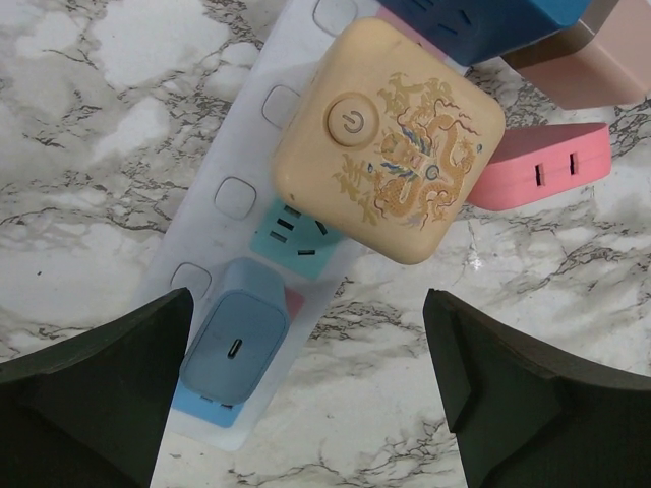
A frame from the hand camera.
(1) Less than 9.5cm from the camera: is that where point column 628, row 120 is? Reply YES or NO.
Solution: NO.
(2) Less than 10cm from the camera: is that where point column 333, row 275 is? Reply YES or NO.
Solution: NO.
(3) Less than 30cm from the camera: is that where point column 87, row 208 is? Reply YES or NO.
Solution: YES.
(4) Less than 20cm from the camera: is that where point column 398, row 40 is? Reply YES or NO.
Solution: YES.
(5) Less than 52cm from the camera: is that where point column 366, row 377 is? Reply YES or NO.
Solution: YES.
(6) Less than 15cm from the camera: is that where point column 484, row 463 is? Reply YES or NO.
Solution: YES.
